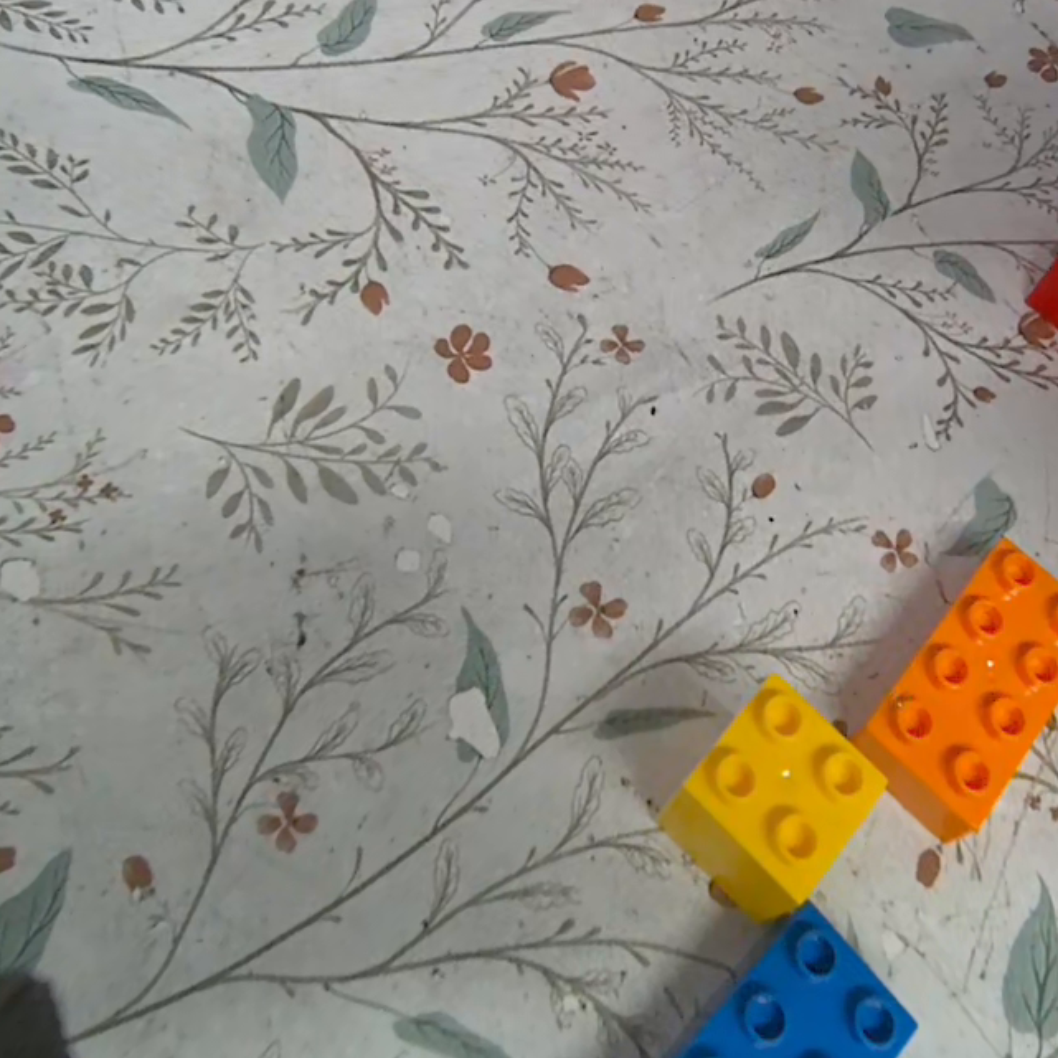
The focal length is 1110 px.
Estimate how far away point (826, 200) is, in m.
0.347
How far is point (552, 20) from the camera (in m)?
0.371
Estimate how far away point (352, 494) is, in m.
0.287
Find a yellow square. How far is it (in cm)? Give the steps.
Pixel: (766, 811)
Endpoints: (716, 879), (833, 727)
Apparent span = √((833 − 716)² + (879 − 727)²) = 192 px
Real span ≈ 4.0 cm
Distance from the camera = focal length × real span ÷ apparent span = 1110 × 4.0 ÷ 192 = 23.1 cm
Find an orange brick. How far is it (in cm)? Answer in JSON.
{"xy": [987, 680], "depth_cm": 26.2}
